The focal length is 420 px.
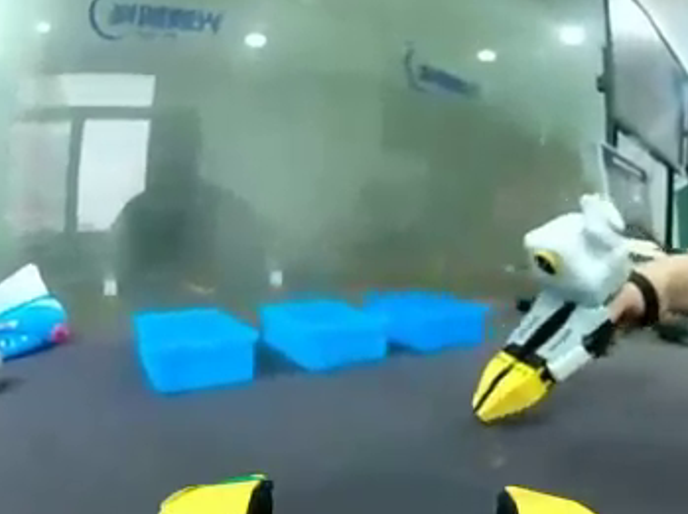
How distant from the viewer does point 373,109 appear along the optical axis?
32.45 inches

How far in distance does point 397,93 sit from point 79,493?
86.8cm

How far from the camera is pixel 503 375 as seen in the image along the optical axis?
13.18 inches

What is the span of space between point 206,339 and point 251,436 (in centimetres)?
11.2

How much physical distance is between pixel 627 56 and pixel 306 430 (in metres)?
0.933

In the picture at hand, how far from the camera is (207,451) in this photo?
0.314 m

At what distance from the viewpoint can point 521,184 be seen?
3.400 feet

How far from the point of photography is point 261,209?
2.372ft

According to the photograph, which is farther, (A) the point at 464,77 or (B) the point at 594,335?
(A) the point at 464,77

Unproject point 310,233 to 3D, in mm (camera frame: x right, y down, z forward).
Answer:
(-62, -44, 766)

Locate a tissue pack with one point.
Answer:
(24, 321)

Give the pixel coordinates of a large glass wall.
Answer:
[302, 111]

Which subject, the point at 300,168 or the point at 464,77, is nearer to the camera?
the point at 300,168

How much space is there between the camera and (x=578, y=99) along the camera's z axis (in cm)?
117.9

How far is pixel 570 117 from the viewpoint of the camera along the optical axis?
3.780 feet

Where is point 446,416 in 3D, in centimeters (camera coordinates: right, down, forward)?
(10.2, 16.0, 39.0)

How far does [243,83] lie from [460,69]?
53.4 cm

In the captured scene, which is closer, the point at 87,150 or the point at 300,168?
the point at 87,150

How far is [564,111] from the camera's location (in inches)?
44.86
